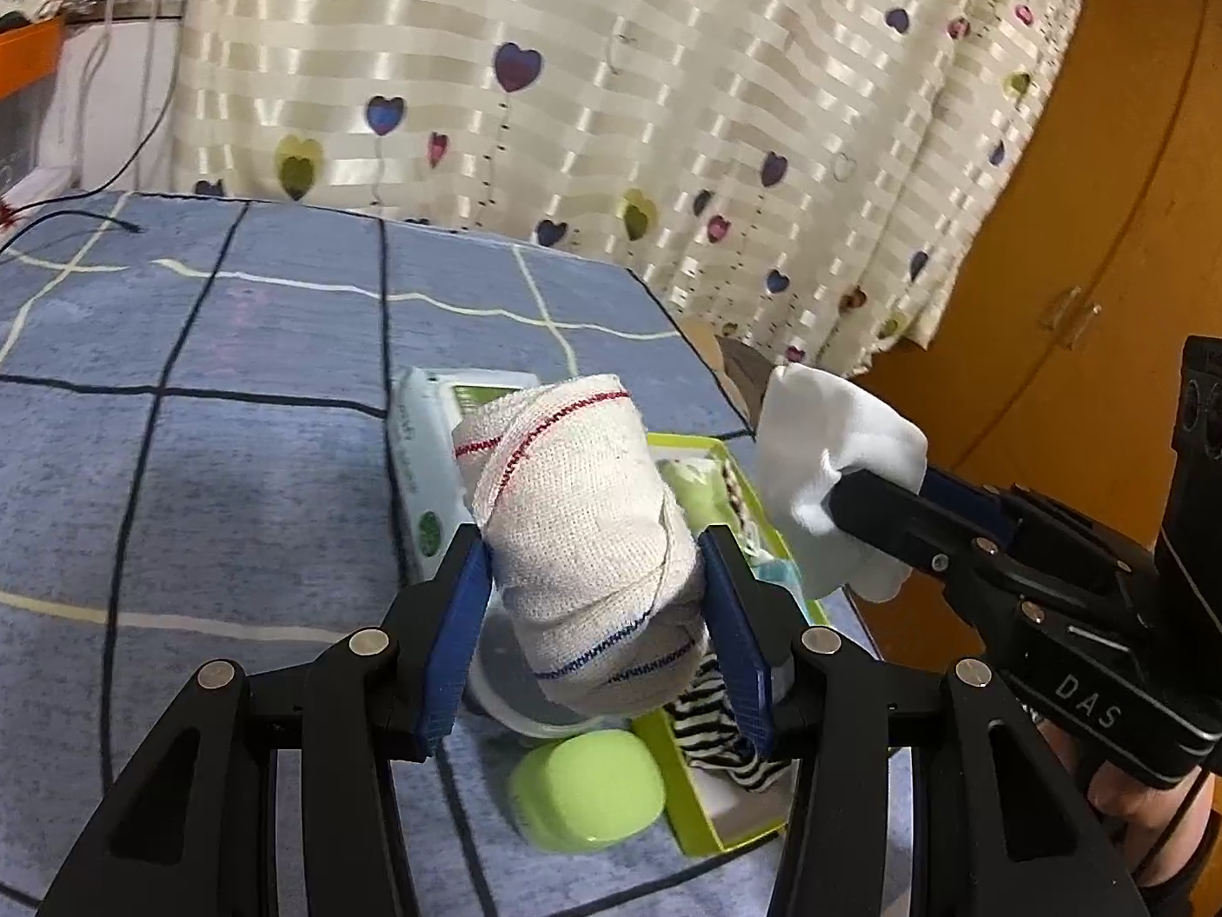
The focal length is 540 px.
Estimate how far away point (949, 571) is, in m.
0.112
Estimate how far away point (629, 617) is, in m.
0.098
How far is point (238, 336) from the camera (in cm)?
33.6
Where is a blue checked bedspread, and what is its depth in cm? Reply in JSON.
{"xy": [158, 498], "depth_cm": 22.3}
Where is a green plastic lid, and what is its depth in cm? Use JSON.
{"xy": [588, 789], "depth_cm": 16.6}
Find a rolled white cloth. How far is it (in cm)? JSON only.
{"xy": [584, 524], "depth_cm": 10.3}
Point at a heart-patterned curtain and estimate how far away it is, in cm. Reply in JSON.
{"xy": [593, 37], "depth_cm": 52.9}
